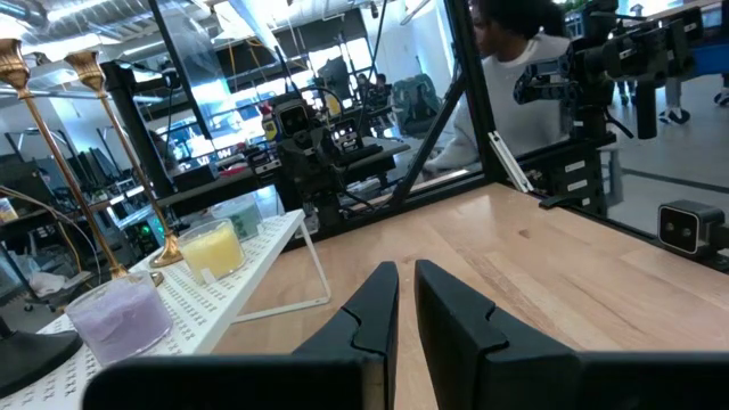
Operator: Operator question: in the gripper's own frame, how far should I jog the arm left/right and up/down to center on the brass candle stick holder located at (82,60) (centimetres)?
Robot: left: 31.1; up: 7.1
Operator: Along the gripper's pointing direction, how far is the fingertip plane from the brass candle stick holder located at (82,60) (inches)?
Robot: 12.4
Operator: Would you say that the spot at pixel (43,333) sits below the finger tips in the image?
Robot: yes
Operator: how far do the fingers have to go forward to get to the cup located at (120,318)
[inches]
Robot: 3.8
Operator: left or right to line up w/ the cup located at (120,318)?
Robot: left
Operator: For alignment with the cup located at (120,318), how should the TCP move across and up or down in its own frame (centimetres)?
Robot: left: 16.8; down: 8.9
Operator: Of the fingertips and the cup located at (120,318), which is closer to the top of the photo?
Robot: the fingertips
